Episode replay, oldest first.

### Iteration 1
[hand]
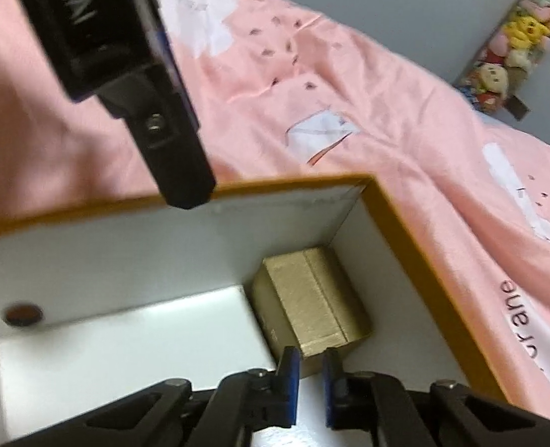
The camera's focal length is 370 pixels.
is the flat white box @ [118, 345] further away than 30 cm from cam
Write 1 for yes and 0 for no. 0
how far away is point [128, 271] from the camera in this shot 17 cm
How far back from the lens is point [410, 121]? 39 cm

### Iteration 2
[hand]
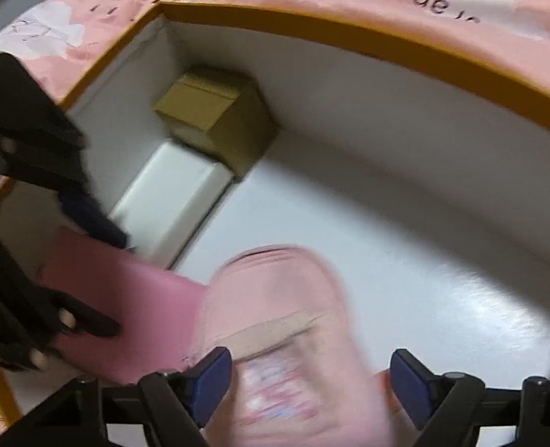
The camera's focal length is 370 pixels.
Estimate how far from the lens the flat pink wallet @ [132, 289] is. 18 cm
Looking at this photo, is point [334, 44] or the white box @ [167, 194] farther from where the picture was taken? the white box @ [167, 194]
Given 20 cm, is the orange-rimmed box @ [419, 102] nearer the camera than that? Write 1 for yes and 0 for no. 1

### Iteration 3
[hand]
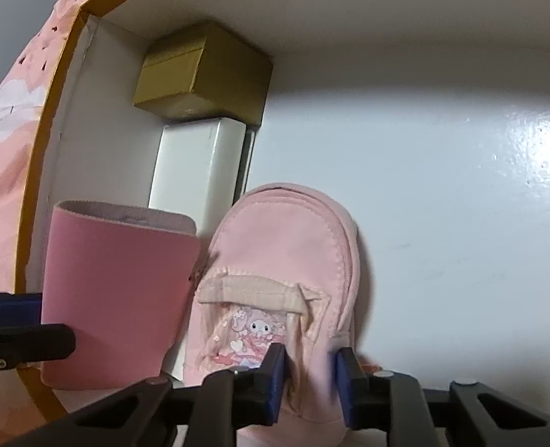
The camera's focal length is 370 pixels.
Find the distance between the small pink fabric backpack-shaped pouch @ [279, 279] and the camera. 14 cm

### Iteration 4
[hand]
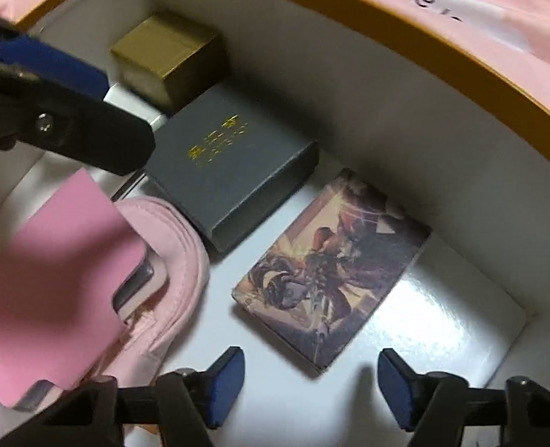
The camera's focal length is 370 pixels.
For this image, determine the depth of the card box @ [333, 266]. 17 cm
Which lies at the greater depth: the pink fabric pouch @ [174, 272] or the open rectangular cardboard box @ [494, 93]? the pink fabric pouch
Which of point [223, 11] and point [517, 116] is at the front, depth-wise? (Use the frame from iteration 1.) point [223, 11]
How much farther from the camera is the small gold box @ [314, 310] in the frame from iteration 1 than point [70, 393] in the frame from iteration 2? 12 cm
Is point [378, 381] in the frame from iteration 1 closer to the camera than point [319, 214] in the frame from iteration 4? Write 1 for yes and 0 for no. 1
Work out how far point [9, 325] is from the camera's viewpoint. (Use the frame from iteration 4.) 13 cm
